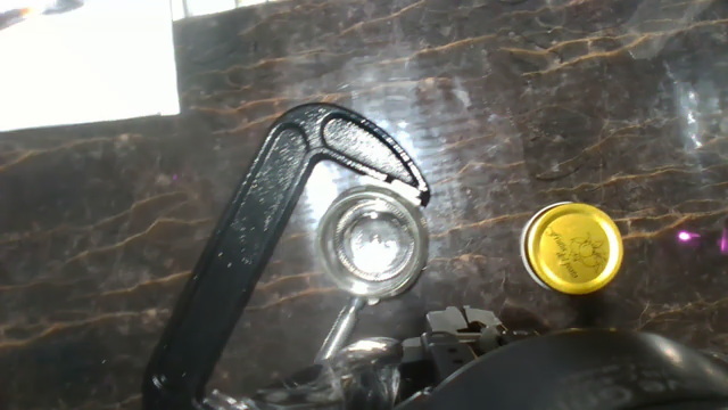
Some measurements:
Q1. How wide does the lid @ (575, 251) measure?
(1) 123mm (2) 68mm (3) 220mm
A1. (2)

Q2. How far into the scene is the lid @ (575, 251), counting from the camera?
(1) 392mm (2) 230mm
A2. (1)

